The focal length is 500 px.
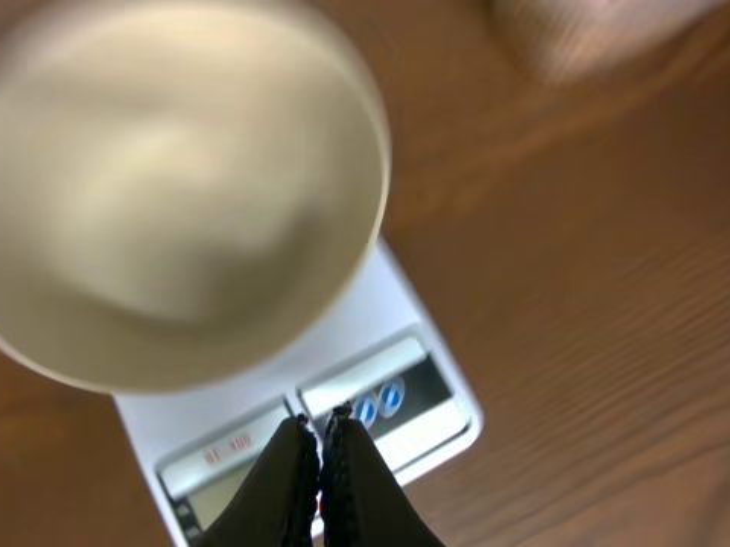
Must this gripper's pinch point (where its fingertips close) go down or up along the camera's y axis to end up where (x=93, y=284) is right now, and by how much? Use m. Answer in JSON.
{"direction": "up", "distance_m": 0.029}

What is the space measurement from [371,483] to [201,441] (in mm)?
182

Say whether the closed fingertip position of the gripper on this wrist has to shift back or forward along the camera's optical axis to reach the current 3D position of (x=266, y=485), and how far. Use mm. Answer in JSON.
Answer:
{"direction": "back", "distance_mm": 28}

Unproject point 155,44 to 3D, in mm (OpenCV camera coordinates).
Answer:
(-95, -104, 215)

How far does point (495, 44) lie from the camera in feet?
1.102

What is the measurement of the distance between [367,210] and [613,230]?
0.603 feet

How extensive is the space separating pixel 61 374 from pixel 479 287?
0.208 metres

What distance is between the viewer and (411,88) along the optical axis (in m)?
0.320

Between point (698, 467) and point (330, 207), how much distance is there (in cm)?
22.4

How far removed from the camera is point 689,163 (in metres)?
0.315

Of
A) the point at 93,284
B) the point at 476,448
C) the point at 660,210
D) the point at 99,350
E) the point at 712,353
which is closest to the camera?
the point at 99,350

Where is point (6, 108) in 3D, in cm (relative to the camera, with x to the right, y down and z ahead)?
(-14.6, -6.7, 18.8)

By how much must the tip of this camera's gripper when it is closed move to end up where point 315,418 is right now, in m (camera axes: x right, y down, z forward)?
(-0.015, 0.035, 0.139)

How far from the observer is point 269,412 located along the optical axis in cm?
23.2

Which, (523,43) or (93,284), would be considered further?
(523,43)

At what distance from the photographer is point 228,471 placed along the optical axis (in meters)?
0.224

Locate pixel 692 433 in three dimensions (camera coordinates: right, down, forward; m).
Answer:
(0.166, 0.082, 0.263)

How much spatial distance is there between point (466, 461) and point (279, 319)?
0.122 meters

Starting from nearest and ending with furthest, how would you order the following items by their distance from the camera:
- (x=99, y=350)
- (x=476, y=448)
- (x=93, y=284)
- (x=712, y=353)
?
(x=99, y=350) → (x=93, y=284) → (x=476, y=448) → (x=712, y=353)

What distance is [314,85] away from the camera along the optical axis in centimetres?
21.3

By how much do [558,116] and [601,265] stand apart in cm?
10.0

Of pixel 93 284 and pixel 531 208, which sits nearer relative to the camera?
pixel 93 284

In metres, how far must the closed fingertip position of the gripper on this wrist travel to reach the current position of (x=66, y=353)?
0.123

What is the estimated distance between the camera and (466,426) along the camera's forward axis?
0.242 meters

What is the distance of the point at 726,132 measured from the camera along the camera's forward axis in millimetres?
324

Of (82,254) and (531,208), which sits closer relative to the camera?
(82,254)

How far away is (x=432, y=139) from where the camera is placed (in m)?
0.309
